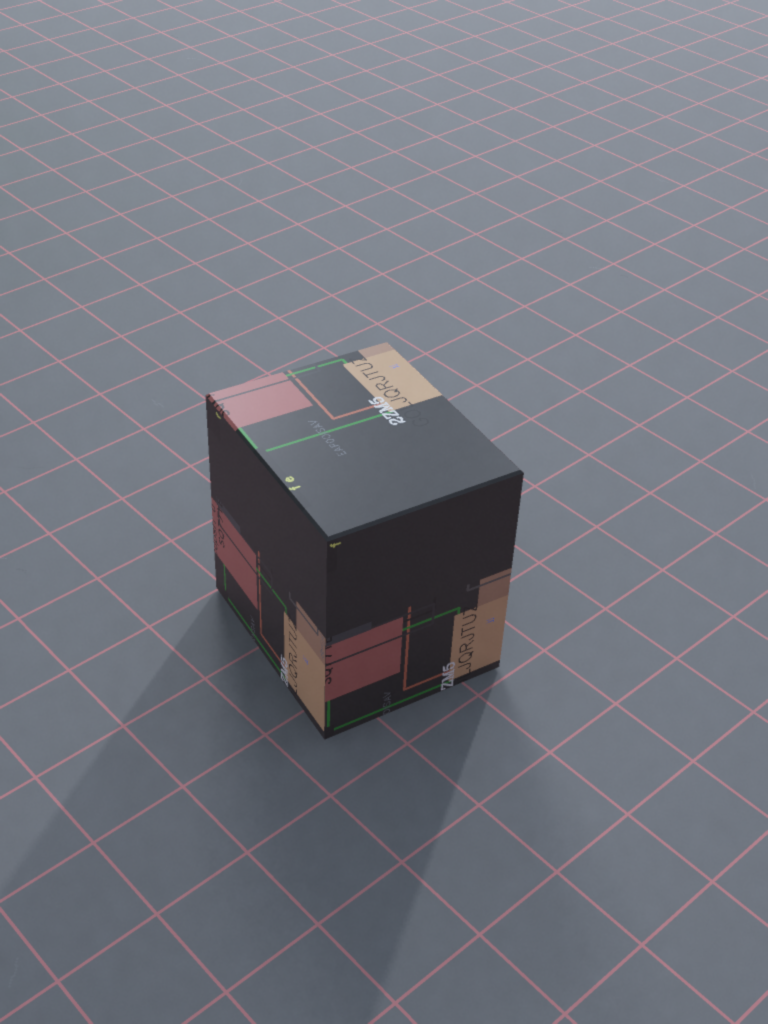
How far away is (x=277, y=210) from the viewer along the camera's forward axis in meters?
0.621

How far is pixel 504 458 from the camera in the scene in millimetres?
362

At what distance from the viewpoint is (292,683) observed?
391 millimetres

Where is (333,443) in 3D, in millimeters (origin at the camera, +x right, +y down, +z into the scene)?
(-13, -18, 364)

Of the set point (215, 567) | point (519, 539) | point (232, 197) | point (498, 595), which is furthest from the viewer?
point (232, 197)

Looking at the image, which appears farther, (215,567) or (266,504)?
(215,567)

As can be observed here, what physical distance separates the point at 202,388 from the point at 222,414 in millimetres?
141

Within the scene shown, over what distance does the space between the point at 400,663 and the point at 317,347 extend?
0.627ft

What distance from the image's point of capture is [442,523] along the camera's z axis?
354 mm

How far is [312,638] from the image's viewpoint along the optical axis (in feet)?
1.197

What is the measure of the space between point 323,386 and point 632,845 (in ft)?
0.488

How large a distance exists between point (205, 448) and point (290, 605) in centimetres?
12.6

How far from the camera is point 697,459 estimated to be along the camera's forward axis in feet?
1.602

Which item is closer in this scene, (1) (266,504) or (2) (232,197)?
(1) (266,504)

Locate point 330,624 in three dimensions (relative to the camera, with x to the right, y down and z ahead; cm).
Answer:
(-1.4, 2.9, 35.4)

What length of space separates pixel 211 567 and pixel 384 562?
101 millimetres

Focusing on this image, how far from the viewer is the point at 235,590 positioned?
16.17 inches

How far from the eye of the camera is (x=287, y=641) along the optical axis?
38.3 centimetres

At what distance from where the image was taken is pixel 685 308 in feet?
1.863

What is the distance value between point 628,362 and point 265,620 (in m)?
0.210

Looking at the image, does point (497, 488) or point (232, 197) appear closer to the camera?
point (497, 488)

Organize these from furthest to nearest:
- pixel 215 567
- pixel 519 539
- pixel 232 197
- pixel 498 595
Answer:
pixel 232 197 > pixel 519 539 > pixel 215 567 > pixel 498 595

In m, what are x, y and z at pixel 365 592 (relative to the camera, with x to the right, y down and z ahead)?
(-0.005, 0.021, 0.354)
